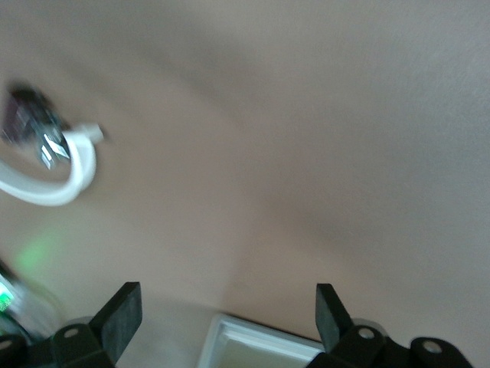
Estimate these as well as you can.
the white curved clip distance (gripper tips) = 32.6 centimeters
